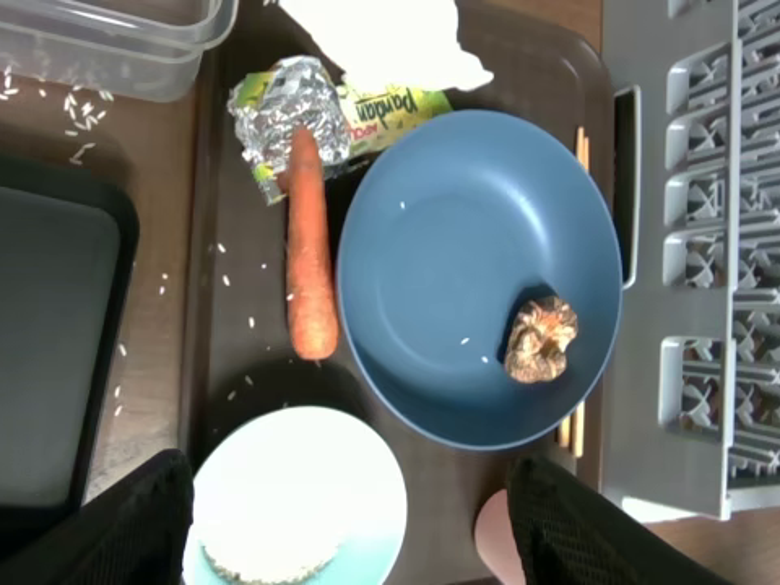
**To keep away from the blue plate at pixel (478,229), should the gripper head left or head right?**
left

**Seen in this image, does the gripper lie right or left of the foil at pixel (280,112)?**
right

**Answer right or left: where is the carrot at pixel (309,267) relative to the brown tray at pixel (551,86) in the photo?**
left

